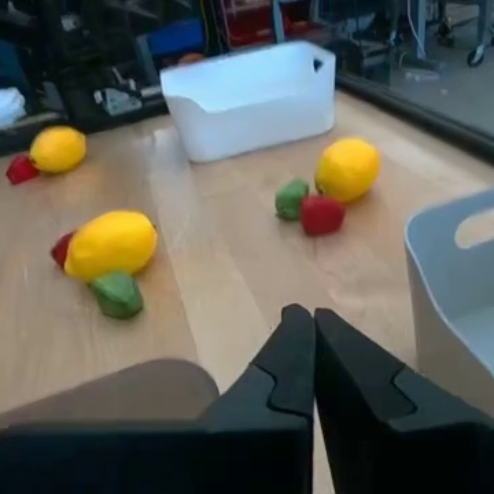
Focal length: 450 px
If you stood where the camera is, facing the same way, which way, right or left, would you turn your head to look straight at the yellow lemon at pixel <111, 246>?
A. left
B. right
A. left
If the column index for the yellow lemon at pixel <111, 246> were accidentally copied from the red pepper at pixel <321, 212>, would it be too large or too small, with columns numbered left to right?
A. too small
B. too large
B. too large
